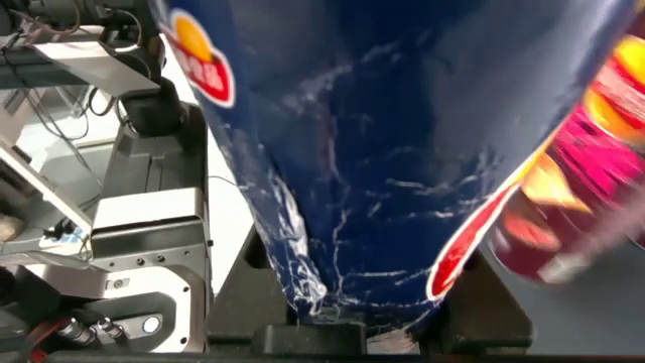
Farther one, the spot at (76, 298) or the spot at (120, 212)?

the spot at (120, 212)

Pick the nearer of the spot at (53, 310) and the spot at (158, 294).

the spot at (53, 310)

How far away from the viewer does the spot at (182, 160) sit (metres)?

around 0.484 m

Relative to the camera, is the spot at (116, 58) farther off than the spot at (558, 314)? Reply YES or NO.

YES

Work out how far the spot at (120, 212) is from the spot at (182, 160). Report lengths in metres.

around 0.108 m

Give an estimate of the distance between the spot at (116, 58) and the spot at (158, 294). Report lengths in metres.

around 0.286 m

